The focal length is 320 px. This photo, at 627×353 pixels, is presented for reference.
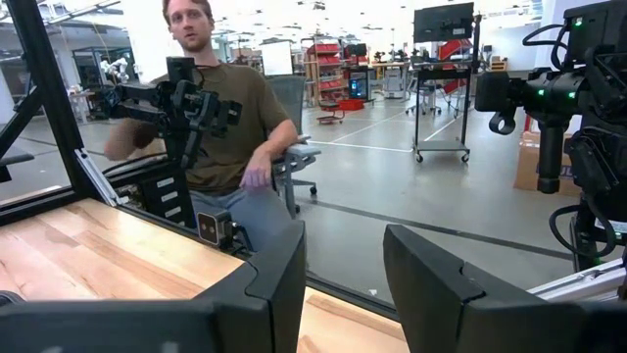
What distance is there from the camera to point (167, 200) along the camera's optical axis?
0.831 m

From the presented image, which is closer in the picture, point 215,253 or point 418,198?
point 215,253

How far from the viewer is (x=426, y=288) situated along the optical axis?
0.074 m

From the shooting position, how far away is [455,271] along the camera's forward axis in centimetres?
7.0

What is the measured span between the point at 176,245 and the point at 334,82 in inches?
177.83

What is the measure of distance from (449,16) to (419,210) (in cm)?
193.9

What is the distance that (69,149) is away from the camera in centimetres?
64.6

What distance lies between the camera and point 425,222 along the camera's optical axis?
7.050 ft

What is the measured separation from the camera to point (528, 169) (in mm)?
2528

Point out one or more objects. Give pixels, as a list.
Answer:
- person (248,110)

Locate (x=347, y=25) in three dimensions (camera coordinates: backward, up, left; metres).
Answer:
(-4.391, 2.132, -0.431)

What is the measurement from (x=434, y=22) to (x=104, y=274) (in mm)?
3327

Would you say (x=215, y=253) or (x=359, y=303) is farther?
(x=215, y=253)

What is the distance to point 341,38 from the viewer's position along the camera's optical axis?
443.9cm

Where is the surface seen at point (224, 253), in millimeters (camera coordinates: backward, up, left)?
(-443, -103, 128)

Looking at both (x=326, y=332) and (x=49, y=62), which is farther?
(x=49, y=62)

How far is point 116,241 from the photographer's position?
495 mm

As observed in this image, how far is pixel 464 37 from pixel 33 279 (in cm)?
352.2
